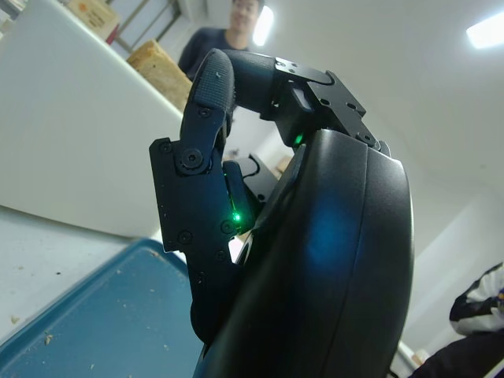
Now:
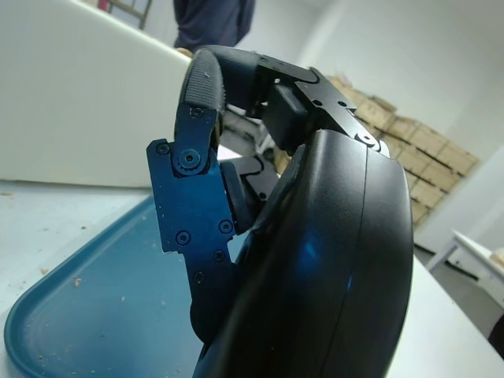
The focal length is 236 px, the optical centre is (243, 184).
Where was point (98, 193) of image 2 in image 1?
[77, 235]
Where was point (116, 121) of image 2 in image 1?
[127, 172]
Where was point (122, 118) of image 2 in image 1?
[133, 171]
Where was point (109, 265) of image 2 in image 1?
[82, 323]
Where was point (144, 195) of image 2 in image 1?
[122, 244]
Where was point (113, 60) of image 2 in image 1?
[149, 124]
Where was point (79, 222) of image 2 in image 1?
[54, 266]
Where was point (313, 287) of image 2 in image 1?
on the gripper
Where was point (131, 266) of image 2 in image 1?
[103, 327]
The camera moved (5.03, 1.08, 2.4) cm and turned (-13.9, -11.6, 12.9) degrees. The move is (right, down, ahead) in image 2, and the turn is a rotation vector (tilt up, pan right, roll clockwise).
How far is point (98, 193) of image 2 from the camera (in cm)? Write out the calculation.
Same point in image 1: (77, 235)
Lens distortion: small
Corrected for the turn = (77, 235) rotated by (13.9, 11.6, -12.9) degrees = (151, 201)
Shift in x = 151 - 98 = 53 px
Pixels from centre = 151 - 243 = -92 px
Depth = (focal length × move right - pixels from centre × move ahead) / shift = (236 × 5.03 - (-92) × 2.4) / 53 = (1187.08 - (-220.8)) / 53 = 1407.88 / 53 = 26.6 cm
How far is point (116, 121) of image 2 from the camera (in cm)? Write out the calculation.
Same point in image 1: (127, 172)
Lens distortion: small
Corrected for the turn = (127, 172) rotated by (13.9, 11.6, -12.9) degrees = (173, 137)
Shift in x = 173 - 116 = 57 px
Pixels from centre = 173 - 243 = -70 px
Depth = (focal length × move right - pixels from centre × move ahead) / shift = (236 × 5.03 - (-70) × 2.4) / 57 = (1187.08 - (-168)) / 57 = 1355.08 / 57 = 23.8 cm
